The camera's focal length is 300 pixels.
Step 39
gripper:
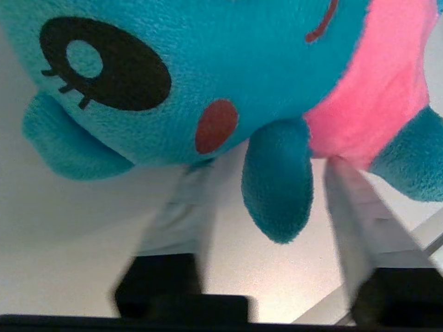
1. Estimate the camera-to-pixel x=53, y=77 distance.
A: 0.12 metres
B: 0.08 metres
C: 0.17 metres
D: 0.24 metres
B
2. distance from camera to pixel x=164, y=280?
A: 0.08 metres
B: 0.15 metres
A
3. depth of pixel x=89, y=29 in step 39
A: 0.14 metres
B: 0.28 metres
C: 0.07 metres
C
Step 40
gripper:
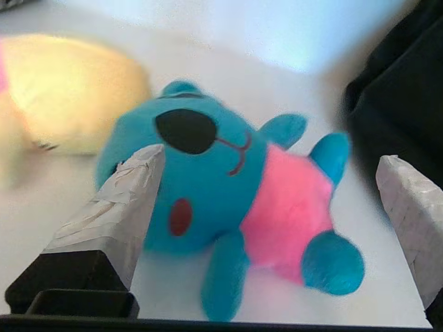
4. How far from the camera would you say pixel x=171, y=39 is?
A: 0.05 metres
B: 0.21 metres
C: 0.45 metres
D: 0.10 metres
C
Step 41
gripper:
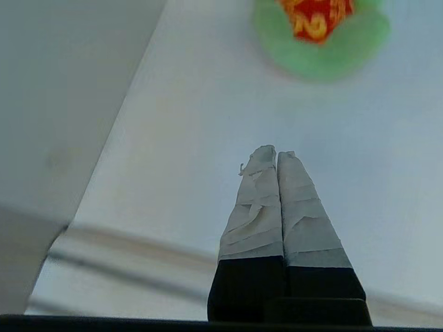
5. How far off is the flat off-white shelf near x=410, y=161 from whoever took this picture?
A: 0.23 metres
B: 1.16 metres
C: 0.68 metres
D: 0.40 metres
A
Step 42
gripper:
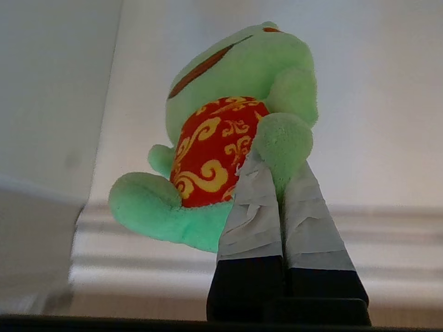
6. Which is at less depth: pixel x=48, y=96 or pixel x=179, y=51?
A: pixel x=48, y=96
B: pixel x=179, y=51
A
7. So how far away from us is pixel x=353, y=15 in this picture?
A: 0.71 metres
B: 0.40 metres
B
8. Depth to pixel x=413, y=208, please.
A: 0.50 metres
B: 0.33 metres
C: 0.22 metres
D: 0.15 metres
B
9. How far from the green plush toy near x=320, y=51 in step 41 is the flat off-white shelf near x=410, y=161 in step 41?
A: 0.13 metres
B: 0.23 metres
A
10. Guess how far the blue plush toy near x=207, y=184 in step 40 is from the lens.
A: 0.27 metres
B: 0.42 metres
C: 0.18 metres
C
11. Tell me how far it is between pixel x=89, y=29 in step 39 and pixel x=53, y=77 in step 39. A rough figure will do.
0.02 metres
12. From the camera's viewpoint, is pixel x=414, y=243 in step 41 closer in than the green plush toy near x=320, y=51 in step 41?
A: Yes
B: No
A
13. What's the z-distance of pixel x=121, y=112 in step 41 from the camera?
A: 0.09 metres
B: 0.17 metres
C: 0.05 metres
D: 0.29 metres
D
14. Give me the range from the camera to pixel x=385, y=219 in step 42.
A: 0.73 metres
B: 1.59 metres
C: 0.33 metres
C
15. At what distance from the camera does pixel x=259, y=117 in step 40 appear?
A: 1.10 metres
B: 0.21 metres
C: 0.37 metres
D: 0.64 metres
C
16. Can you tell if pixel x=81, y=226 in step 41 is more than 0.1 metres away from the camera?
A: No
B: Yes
B
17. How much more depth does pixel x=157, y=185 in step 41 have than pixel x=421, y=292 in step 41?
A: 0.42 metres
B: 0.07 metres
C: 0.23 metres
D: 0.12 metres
B
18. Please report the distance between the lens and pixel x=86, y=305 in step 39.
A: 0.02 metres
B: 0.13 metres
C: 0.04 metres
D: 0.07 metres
B
